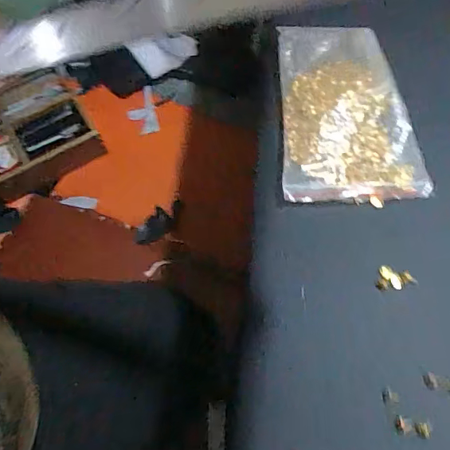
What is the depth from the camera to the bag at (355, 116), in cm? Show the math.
Edges: (357, 28), (357, 203)
True size across the line of sight ≈ 18.4 cm
Size in pixels = 203 − 28 = 175 px
Focal length ≈ 470 px
Distance = focal length × true size / size in pixels = 470 × 18.4 / 175 = 49.4 cm
